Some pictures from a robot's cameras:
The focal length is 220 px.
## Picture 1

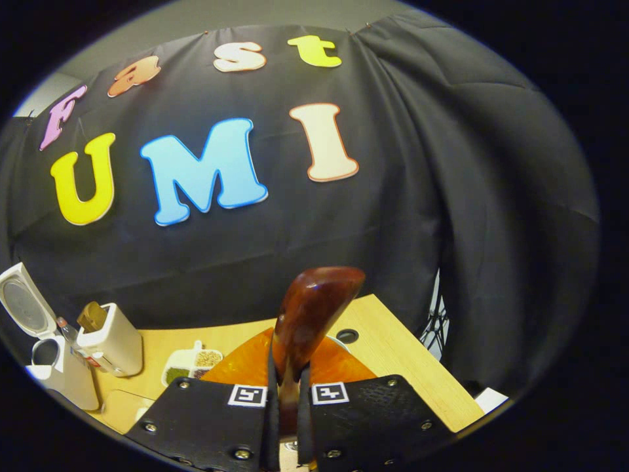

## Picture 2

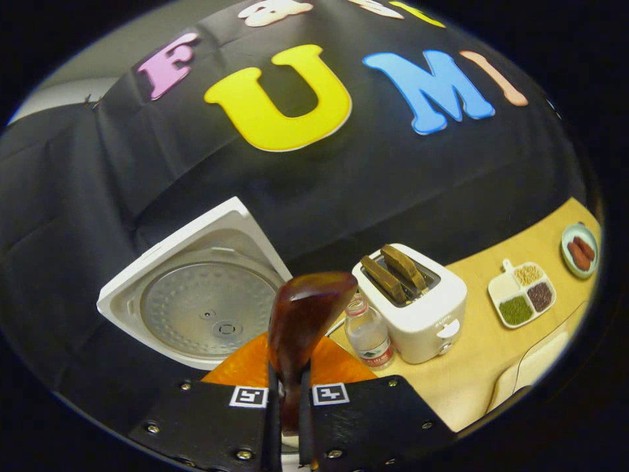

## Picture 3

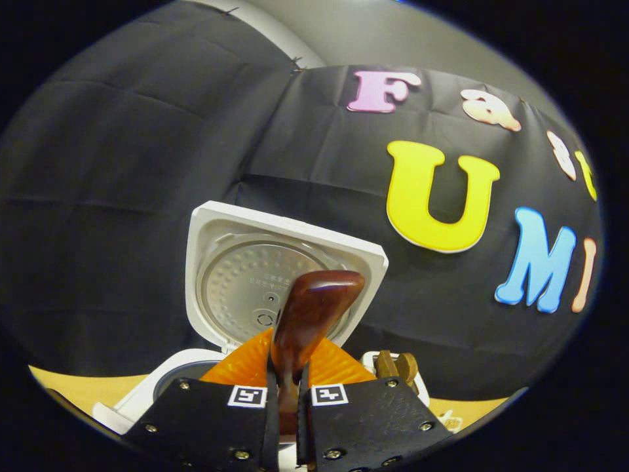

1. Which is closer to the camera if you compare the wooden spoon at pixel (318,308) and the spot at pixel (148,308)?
wooden spoon at pixel (318,308)
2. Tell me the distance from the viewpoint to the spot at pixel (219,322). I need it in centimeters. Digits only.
22.5
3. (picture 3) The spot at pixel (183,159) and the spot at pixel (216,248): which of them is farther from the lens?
spot at pixel (183,159)
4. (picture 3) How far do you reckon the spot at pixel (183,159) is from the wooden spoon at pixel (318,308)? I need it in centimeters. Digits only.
77.0
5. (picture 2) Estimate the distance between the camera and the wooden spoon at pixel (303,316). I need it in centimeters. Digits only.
6.9
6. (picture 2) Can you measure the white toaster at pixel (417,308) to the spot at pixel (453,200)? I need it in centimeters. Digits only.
38.7
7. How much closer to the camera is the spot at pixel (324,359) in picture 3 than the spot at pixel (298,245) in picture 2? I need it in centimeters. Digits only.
44.1
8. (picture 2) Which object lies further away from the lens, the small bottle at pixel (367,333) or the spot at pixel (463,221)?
spot at pixel (463,221)
